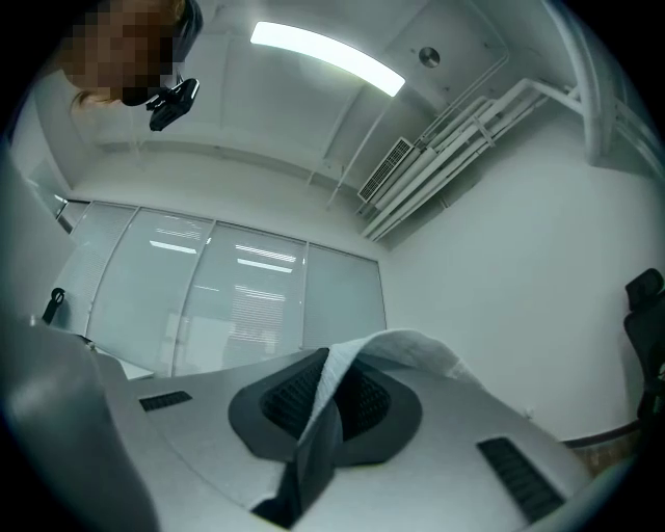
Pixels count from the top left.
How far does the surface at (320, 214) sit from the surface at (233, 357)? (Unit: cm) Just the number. 201.2
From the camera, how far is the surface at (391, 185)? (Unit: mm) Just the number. 1799
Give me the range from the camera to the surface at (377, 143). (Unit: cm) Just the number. 179.7
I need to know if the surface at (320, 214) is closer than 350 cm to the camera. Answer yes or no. yes
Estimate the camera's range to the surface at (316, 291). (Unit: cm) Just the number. 169.8
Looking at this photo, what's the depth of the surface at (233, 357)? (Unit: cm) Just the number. 108.9
